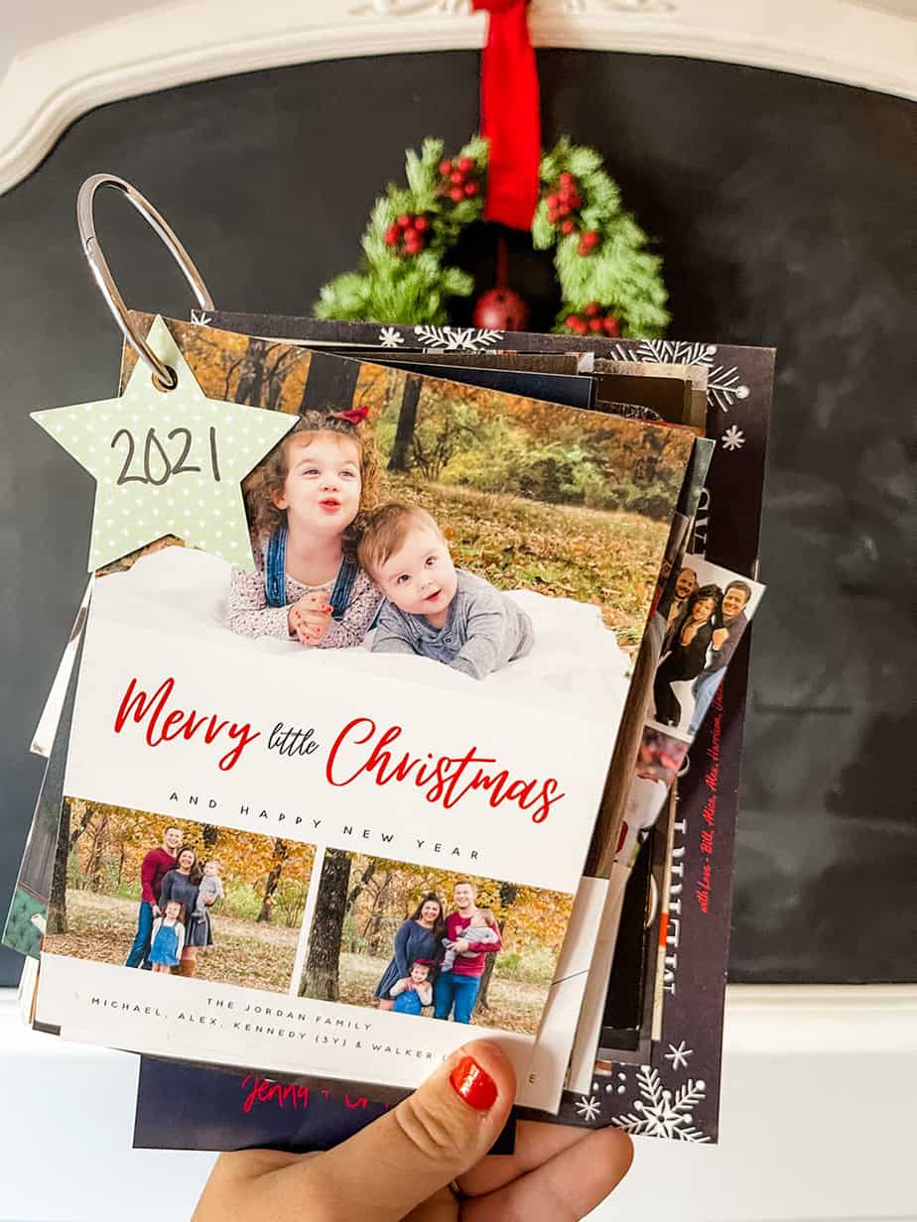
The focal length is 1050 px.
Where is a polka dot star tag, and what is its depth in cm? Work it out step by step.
Pixel: (167, 459)
Opposite edges: (32, 414), (242, 504)
Apparent span = sqrt((242 - 32)^2 + (504 - 414)^2) = 228 px
Real span: about 5.4 cm
Depth = focal length * real span / apparent span = 1050 * 5.4 / 228 = 24.9 cm
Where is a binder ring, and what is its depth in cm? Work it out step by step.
Pixel: (109, 279)
Opposite edges: (99, 174), (175, 384)
Apparent span = sqrt((175 - 99)^2 + (384 - 174)^2) = 223 px
Real span: about 5.3 cm
Depth = focal length * real span / apparent span = 1050 * 5.3 / 223 = 25.0 cm
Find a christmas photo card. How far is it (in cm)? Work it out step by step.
Pixel: (342, 705)
Opposite edges: (251, 1059), (434, 381)
Apparent span = sqrt((434 - 251)^2 + (1059 - 381)^2) = 702 px
Real span: about 16.6 cm
Depth = focal length * real span / apparent span = 1050 * 16.6 / 702 = 24.8 cm
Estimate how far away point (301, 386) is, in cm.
24.4
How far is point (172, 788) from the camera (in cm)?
25.4
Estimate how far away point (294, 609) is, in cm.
24.7
